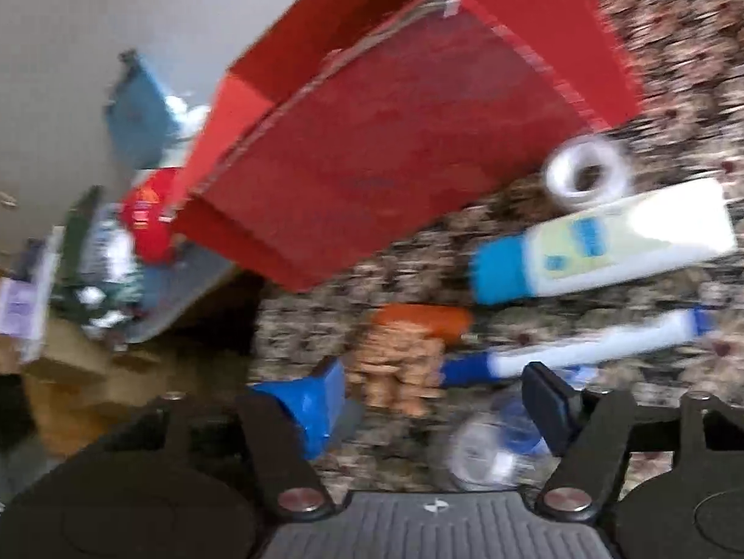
- Pushing the white container at pixel 680,225 leftward: does that bring it nearer the image centre?
- Yes.
- Which is more likely to get stuck when fed through a small hole, the red box at pixel 430,71 or the white container at pixel 680,225?
- The red box.
- Which of the red box at pixel 430,71 or the white container at pixel 680,225 would be the wrong answer to 'which is smaller in real life?'
- The red box.
